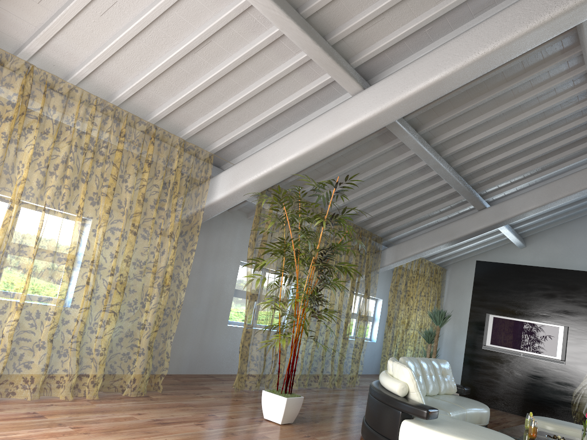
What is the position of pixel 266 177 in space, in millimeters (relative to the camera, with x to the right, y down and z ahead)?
(-287, -451, 5364)

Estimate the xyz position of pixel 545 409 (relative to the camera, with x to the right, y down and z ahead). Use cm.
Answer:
(421, 318, 850)

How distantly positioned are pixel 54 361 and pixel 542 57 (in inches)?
346

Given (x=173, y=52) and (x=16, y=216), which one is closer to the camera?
(x=173, y=52)

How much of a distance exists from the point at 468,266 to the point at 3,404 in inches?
386

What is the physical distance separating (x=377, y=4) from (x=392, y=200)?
4087mm

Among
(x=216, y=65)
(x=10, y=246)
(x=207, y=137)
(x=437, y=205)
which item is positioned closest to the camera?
(x=216, y=65)

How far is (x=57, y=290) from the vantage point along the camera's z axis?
938 centimetres

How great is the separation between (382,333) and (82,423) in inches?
327

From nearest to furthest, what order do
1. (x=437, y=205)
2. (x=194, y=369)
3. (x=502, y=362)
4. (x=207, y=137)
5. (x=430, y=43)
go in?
1. (x=430, y=43)
2. (x=207, y=137)
3. (x=194, y=369)
4. (x=437, y=205)
5. (x=502, y=362)

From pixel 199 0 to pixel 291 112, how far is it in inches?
68.4

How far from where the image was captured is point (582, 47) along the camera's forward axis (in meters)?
5.11

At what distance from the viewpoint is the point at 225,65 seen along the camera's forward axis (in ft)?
14.7

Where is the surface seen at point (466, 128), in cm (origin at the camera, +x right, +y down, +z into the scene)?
(213, -113, 627)

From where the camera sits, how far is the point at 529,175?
8.10 m

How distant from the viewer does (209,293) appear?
6.86 m

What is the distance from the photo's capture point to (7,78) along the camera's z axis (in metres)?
10.1

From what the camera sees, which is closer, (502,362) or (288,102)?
(288,102)

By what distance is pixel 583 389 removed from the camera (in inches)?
326

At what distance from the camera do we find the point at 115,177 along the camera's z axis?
16.5 metres

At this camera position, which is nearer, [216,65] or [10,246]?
[216,65]

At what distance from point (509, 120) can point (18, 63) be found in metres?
9.27

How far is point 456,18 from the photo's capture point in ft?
15.1
